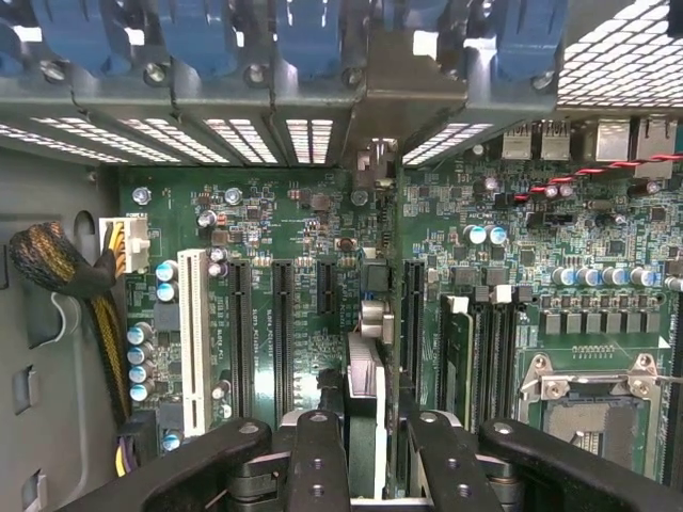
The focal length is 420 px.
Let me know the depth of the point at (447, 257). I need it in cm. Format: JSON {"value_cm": 20}
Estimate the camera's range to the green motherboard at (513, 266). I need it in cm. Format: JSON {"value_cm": 21}
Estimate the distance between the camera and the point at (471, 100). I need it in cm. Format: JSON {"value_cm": 9}
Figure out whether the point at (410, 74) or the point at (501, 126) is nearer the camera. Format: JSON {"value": "point at (410, 74)"}
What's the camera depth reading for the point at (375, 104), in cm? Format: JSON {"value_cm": 9}
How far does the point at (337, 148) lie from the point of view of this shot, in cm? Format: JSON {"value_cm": 15}
